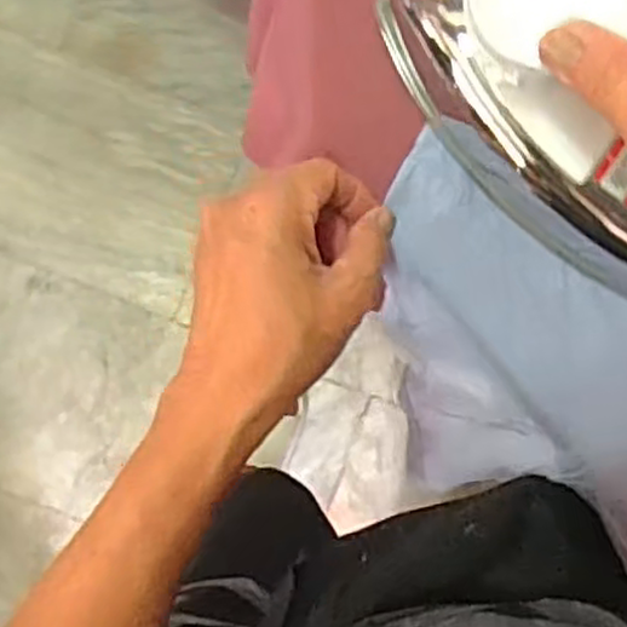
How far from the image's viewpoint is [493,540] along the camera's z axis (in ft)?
1.433

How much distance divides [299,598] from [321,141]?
0.225 metres

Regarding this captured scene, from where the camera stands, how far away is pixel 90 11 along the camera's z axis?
4.127 ft

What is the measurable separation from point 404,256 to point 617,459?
0.139 metres

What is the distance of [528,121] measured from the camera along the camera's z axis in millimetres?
352

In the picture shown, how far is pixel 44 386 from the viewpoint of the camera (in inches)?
48.28

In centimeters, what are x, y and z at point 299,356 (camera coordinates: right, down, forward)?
(-0.5, 1.7, 34.0)

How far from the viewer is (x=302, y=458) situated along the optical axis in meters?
1.223

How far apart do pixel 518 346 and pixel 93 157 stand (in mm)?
947

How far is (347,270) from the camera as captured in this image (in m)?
0.360

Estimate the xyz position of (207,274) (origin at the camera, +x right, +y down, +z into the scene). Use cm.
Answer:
(-4.4, -1.7, 36.0)

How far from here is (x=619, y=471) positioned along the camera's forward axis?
0.403 meters

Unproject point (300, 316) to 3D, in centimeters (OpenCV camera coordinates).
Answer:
(-0.5, 0.1, 34.2)

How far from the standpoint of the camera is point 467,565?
0.429 m

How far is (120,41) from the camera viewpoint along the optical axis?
1.242 meters
